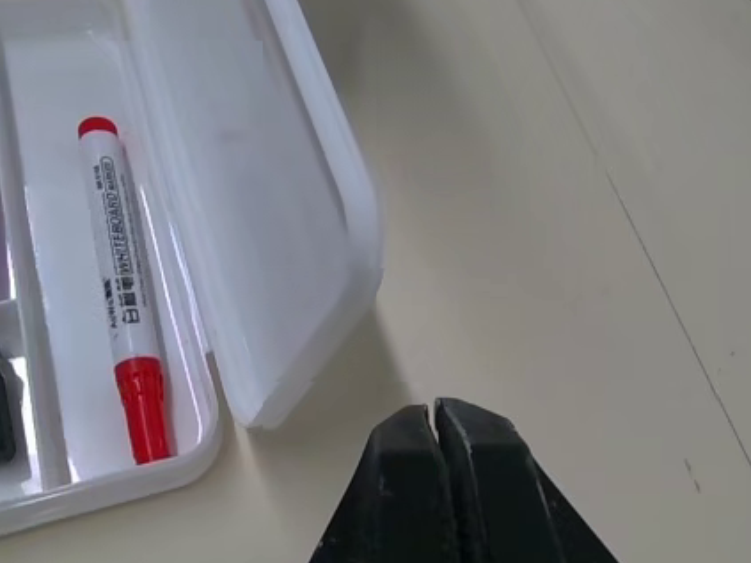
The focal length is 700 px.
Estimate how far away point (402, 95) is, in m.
0.30
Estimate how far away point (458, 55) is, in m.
0.32
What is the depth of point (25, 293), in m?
0.22
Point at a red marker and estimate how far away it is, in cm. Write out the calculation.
Position in the image: (114, 206)
Opposite edges: (104, 291), (148, 285)
Size in the image = √((148 - 104)² + (291 - 285)²) = 44 px
True size ≈ 1.4 cm
Depth = focal length × true size / size in the image = 700 × 1.4 / 44 = 22.3 cm
